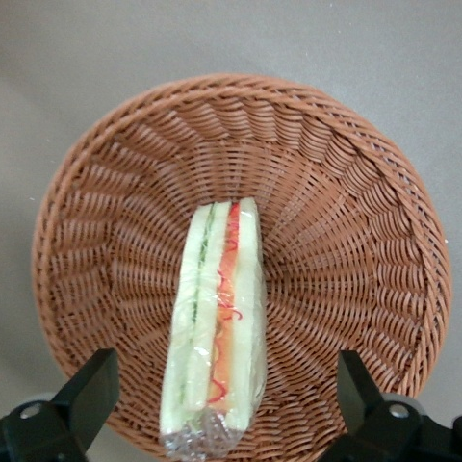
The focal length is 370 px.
- left or right the sandwich at x=217, y=327: Left
- measured depth of the sandwich at x=217, y=327: 8.5 inches
